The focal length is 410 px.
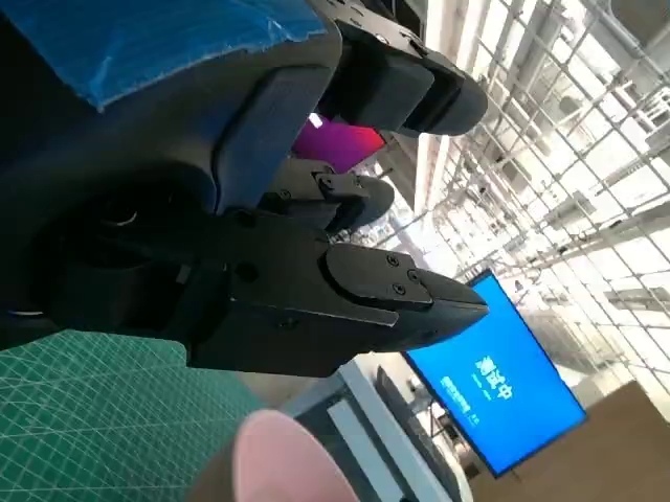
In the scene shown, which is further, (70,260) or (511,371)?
(511,371)

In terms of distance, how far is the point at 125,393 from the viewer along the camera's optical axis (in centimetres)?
31.8

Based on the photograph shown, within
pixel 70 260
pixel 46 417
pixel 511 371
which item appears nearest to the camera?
pixel 70 260

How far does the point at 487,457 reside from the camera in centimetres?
121.4

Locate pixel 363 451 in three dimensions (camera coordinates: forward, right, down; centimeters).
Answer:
(106.4, 7.9, 51.5)

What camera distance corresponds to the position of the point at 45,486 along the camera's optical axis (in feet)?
0.727

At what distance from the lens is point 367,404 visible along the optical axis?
1094 millimetres

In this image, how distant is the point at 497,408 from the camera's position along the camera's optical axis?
1.206 metres

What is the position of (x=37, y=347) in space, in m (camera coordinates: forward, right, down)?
(0.269, -0.196, 0.062)

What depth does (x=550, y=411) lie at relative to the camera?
1.199 meters

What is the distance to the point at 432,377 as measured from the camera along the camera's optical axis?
1204mm

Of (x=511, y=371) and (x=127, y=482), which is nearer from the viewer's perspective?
(x=127, y=482)

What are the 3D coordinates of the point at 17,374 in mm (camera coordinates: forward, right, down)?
(245, -191, 73)

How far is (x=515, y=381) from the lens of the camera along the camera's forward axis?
47.31 inches

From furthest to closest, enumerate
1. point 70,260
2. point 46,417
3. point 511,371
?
point 511,371 → point 46,417 → point 70,260

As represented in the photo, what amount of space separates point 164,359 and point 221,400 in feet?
0.287

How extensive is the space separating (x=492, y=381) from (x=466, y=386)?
79 millimetres

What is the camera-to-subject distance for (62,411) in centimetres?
25.7

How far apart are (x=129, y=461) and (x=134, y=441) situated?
0.018 m

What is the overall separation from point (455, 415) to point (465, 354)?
187mm

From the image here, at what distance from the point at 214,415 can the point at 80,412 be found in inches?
6.44

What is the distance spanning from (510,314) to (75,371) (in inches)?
45.28

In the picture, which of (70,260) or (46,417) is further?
(46,417)
